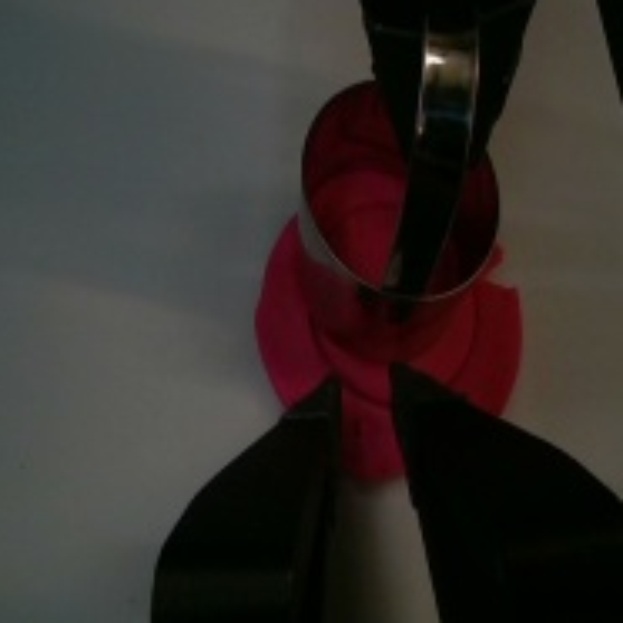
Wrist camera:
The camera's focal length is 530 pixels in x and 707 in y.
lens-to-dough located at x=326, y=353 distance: 14.7 centimetres.
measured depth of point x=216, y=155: 19.0 centimetres.
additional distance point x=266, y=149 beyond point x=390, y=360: 5.0 centimetres.
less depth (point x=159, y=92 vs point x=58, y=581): Point x=58, y=581.
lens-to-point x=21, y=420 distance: 16.0 centimetres.
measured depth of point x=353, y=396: 14.4 centimetres.
